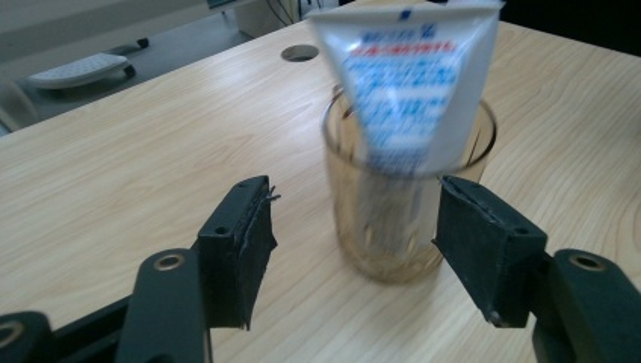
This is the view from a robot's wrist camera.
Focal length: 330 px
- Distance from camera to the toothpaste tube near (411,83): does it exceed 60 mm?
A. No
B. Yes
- B.
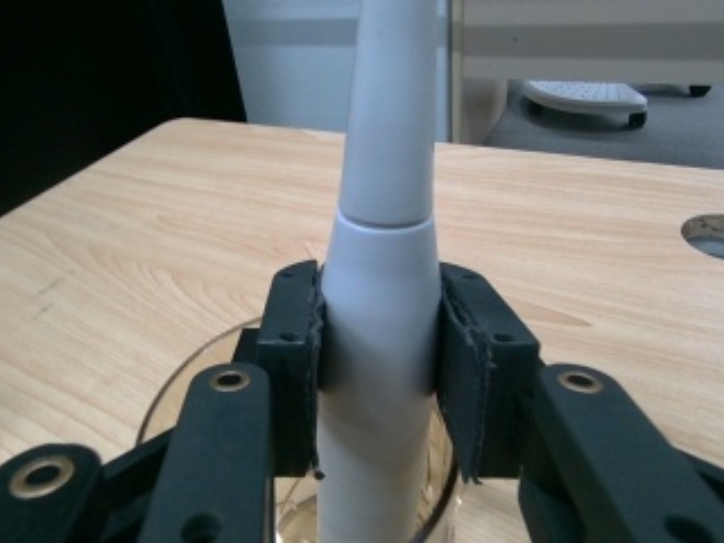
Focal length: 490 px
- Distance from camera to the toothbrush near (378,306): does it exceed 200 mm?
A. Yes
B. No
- B.
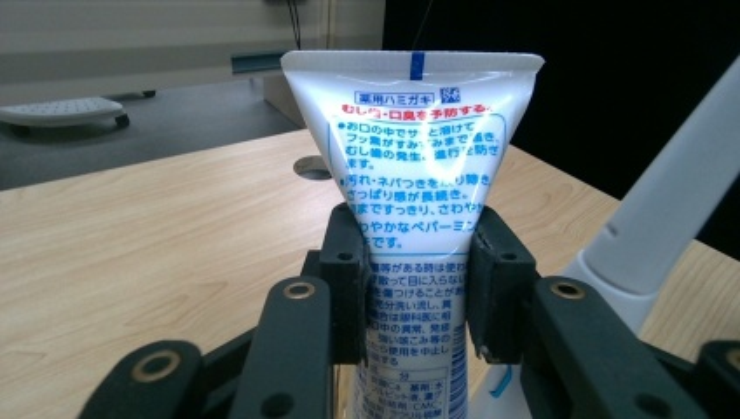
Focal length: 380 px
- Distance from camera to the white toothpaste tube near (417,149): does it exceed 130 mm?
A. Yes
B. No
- B.
